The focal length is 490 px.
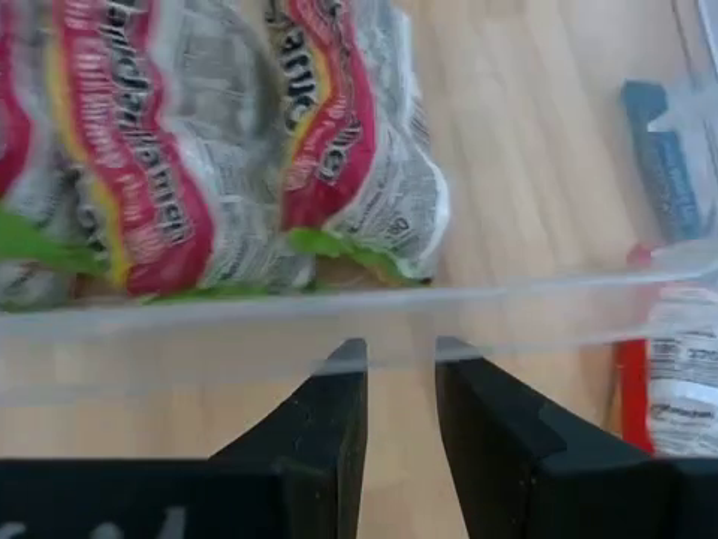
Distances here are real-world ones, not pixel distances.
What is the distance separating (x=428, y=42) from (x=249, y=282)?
0.20 m

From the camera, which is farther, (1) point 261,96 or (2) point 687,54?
(2) point 687,54

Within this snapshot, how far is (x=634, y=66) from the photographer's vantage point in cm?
31.2

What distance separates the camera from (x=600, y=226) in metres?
0.28

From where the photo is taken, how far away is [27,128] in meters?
0.13

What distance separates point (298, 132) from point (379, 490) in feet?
0.52

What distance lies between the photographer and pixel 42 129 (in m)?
0.13

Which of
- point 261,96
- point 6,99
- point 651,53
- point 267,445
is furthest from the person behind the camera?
point 651,53

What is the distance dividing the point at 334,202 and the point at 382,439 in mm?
123

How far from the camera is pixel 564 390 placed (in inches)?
9.71

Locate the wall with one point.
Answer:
(184, 337)

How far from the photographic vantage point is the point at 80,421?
197 mm

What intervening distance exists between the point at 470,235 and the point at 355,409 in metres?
0.19

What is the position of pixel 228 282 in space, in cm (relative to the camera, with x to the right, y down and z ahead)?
(-4.1, 0.4, 15.4)

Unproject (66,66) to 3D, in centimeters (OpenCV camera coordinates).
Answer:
(-8.0, -5.5, 13.2)

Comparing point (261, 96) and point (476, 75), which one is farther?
point (476, 75)

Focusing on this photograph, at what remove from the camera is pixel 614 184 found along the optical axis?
0.932ft

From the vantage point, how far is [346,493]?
7.0cm
